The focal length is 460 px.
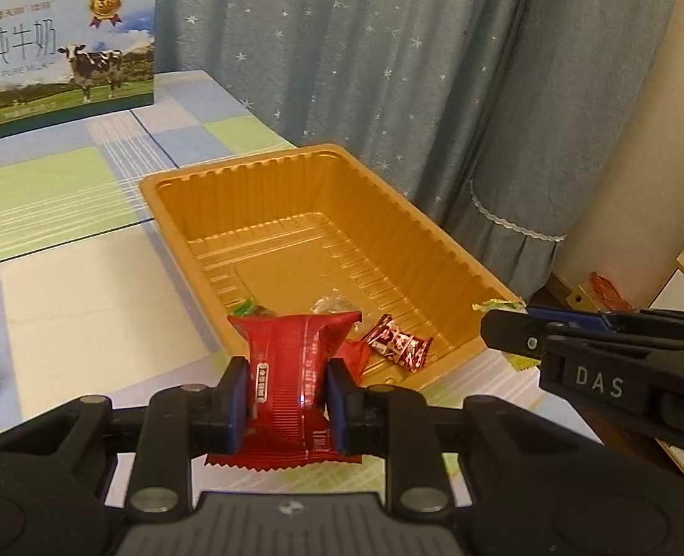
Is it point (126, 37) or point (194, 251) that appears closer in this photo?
point (194, 251)

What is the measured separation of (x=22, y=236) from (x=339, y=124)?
100.1 centimetres

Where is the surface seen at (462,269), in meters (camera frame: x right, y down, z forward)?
(0.100, -0.006, 0.375)

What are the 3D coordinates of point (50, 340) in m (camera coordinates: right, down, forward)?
(-0.223, 0.051, 0.303)

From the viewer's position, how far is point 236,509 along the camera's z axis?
2.32 inches

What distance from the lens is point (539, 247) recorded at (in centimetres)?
137.7

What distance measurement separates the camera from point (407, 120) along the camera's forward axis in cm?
122.1

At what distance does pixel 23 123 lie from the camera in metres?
0.491

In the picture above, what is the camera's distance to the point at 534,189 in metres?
1.252

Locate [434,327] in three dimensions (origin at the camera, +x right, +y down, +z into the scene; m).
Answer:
(0.082, 0.044, 0.401)

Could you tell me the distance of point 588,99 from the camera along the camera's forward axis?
1043mm

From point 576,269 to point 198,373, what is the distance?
1.595 meters

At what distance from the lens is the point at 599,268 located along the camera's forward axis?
4.930 feet

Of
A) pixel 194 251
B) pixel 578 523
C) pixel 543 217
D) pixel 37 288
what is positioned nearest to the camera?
pixel 578 523

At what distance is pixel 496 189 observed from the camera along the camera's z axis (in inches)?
52.30

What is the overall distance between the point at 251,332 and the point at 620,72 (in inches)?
50.24

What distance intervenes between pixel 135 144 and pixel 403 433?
0.553 metres

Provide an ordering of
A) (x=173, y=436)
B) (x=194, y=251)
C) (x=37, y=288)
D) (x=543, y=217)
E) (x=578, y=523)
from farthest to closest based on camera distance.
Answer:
1. (x=543, y=217)
2. (x=194, y=251)
3. (x=37, y=288)
4. (x=173, y=436)
5. (x=578, y=523)

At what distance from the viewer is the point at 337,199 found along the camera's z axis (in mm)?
475

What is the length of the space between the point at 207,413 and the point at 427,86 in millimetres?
1216

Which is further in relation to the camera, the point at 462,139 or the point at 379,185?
the point at 462,139

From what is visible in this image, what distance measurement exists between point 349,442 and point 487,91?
1.439 metres

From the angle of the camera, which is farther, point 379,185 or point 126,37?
point 126,37
